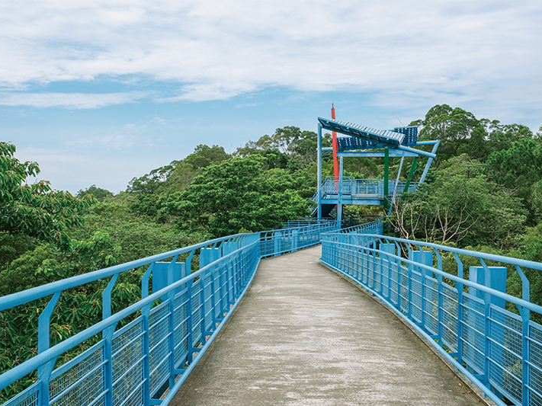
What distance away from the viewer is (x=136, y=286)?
42.5ft

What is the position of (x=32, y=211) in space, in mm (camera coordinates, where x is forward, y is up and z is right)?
(11401, -182, -5174)

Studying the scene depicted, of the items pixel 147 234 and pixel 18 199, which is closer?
pixel 18 199

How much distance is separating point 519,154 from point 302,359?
160 feet

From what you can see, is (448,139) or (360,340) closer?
(360,340)

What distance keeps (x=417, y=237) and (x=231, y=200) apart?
14175 mm

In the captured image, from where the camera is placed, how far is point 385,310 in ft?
29.7

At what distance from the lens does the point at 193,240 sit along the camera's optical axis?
28416 millimetres

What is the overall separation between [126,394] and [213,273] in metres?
3.39

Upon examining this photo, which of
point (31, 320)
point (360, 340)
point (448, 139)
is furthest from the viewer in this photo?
point (448, 139)

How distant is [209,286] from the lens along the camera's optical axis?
6770 millimetres

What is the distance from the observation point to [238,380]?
499cm

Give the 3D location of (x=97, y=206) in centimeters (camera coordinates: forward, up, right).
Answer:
(3975, -29, -1316)

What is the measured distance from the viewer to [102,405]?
320 cm

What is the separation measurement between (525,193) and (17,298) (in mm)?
46998

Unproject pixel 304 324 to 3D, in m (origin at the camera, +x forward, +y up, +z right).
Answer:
(7.73, -1.79, 0.50)

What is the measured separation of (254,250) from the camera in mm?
16287

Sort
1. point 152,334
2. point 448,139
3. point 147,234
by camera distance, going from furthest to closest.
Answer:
1. point 448,139
2. point 147,234
3. point 152,334

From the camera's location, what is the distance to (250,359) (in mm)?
5698

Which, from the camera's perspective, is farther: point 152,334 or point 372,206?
point 372,206

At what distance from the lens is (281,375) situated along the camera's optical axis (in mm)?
5116

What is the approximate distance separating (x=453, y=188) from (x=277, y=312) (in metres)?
28.1

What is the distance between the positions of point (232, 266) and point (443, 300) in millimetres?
4213
